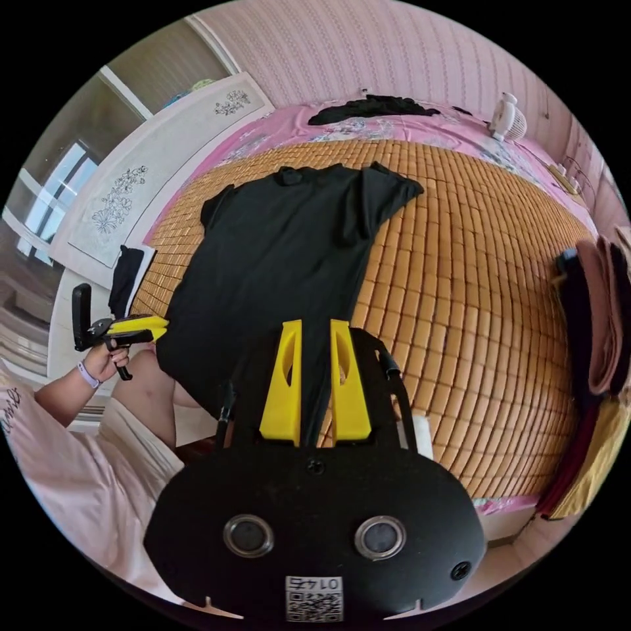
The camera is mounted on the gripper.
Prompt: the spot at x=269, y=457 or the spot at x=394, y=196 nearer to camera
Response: spot at x=269, y=457

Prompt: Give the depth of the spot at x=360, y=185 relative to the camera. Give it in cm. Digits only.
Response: 34.6

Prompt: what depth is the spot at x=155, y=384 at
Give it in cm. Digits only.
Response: 40.2

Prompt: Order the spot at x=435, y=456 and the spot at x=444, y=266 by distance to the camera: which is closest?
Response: spot at x=435, y=456

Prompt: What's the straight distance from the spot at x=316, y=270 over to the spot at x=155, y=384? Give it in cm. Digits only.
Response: 54.4

